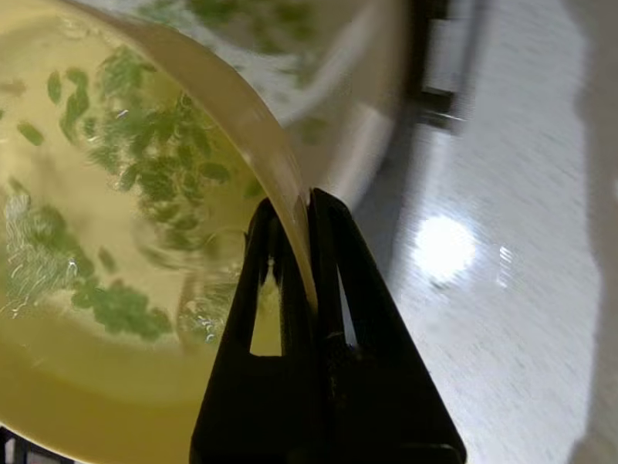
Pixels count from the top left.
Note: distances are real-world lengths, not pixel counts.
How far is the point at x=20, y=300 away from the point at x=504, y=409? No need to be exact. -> approx. 14 inches
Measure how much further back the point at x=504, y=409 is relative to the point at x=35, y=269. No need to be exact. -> approx. 9 inches
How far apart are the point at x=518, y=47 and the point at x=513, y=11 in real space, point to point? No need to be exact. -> approx. 1 inch
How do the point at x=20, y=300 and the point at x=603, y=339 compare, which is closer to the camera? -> the point at x=20, y=300
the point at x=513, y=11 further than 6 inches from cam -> yes
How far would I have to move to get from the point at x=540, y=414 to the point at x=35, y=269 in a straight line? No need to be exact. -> approx. 15 inches
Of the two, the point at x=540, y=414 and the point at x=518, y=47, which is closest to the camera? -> the point at x=518, y=47
